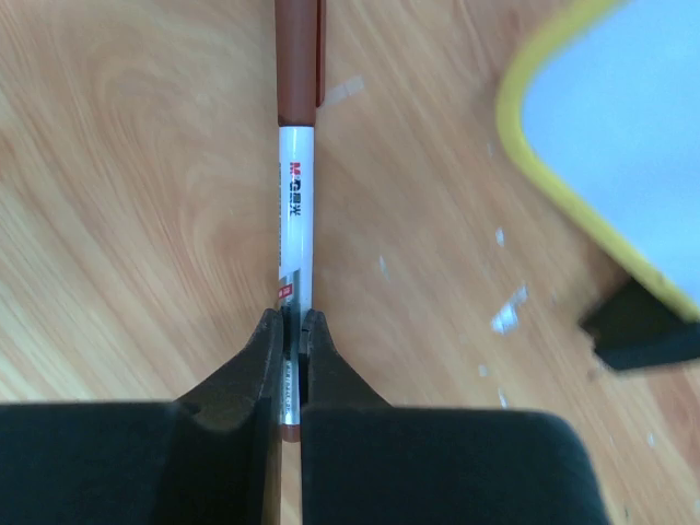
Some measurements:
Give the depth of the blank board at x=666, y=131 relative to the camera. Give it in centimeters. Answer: Roughly 10.3 cm
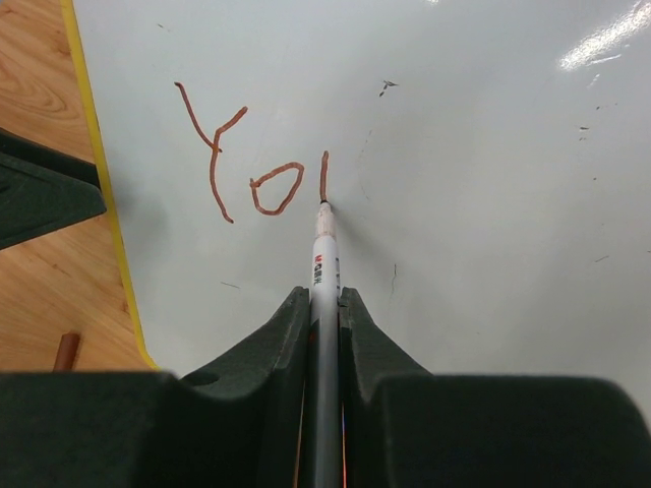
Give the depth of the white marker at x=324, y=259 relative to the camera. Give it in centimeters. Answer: Roughly 15.6 cm
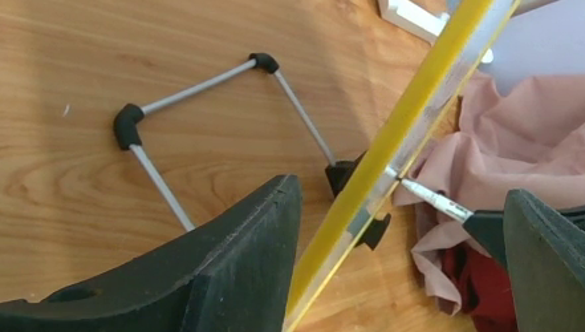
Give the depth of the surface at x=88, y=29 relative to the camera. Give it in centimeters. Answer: Roughly 31.4 cm
